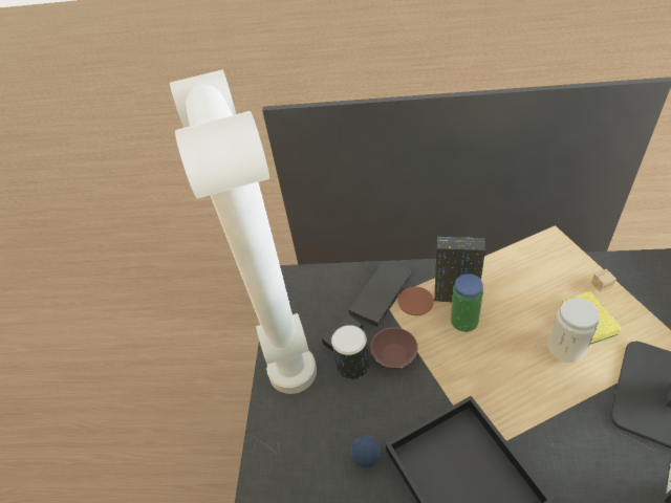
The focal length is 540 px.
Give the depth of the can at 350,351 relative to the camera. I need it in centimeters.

112.7 centimetres.

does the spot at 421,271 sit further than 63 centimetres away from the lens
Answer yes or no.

Yes.

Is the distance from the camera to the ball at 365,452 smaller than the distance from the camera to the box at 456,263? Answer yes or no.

Yes.

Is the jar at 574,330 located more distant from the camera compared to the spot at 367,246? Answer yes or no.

No.

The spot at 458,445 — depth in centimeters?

107.8 centimetres.

